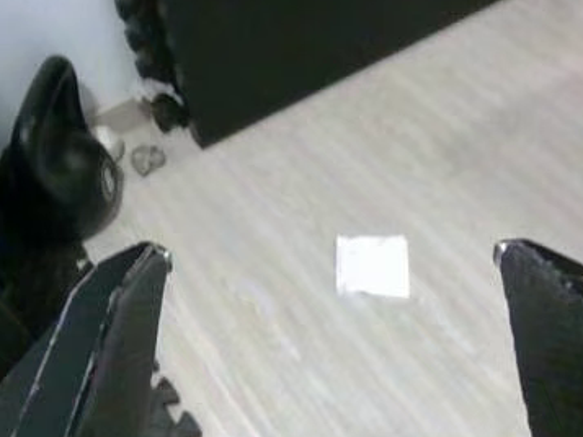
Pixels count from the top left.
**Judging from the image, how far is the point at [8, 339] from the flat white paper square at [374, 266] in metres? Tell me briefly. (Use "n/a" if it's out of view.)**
Straight line: 0.472 metres.

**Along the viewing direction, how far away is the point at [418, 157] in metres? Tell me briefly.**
Close to 1.031 metres.

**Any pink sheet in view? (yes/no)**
No.

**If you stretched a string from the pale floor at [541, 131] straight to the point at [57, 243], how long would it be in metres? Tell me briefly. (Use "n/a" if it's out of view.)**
Close to 0.752 metres.

